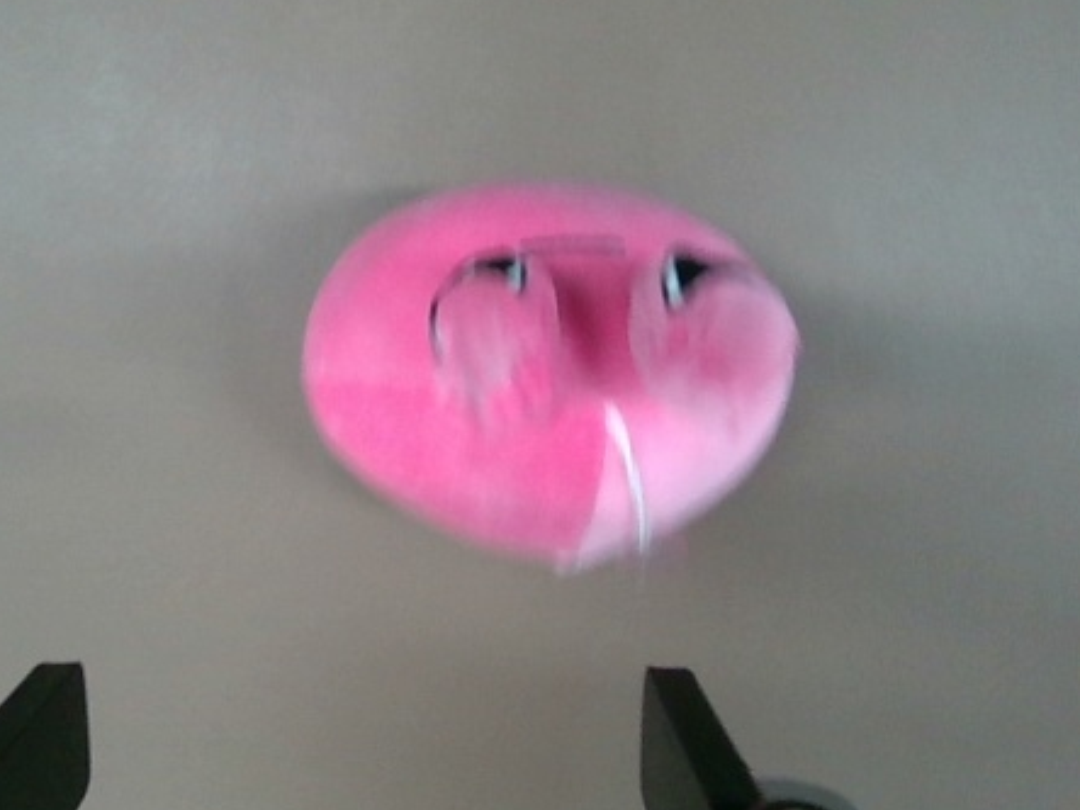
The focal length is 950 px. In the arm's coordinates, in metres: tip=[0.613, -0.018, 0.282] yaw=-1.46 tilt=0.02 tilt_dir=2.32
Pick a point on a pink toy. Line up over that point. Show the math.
Pink toy: at (548, 366)
Going straight down, the gripper lands at: (402, 486)
Gap right in the picture ≈ 0.045 m
Gap up in the picture ≈ 0.051 m
Picture right, in the arm's axes = (cos(yaw), sin(yaw)) = (cos(-1.46), sin(-1.46)) = (0.111, -0.994)
Picture up, in the arm's axes = (-sin(yaw), cos(yaw)) = (0.994, 0.111)
Move = gap right · picture right + gap up · picture up = 0.045 · (0.111, -0.994) + 0.051 · (0.994, 0.111) = (0.056, -0.039) m
Goal = tip + move = (0.613, -0.018) + (0.056, -0.039) = (0.669, -0.057) m
Distance to move = √(0.056² + (-0.039)²) = 0.068 m
Lined up before moving (within 0.02 m)? 0.068 ≥ 0.02, so no
